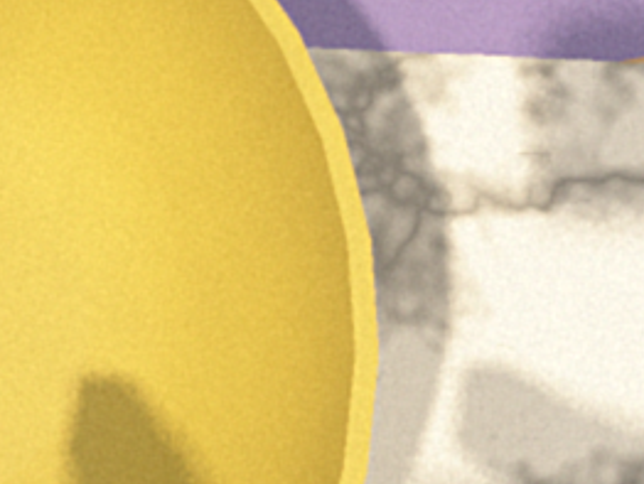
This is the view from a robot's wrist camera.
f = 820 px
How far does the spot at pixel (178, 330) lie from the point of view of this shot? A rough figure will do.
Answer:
15 centimetres.
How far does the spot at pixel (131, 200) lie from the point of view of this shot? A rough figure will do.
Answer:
16 centimetres.
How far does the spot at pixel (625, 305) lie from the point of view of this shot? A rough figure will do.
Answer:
16 centimetres.
